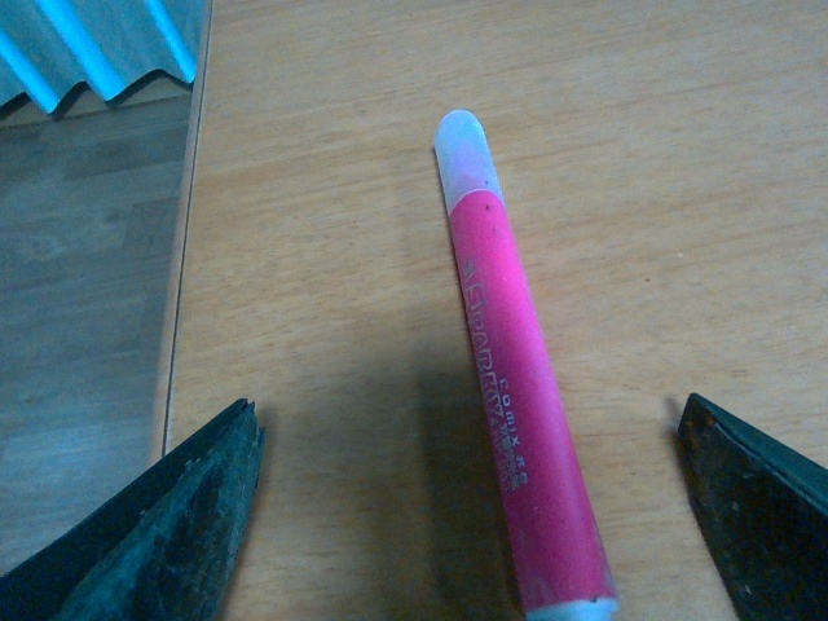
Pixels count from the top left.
Q1. How far does the marker located at <516, 375> sit from the gripper fingertips?
A1. 0.015 metres.

